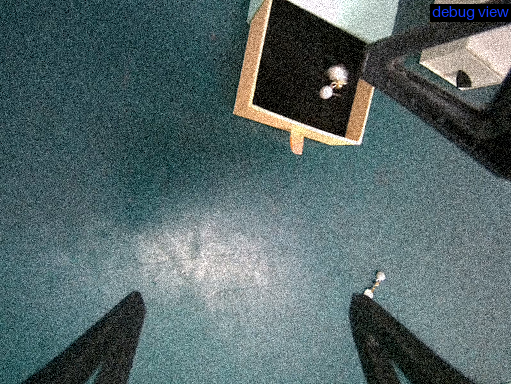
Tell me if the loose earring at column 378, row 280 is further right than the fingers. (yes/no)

yes

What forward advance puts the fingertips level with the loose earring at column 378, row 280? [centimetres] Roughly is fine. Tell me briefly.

About 10cm, forward only.

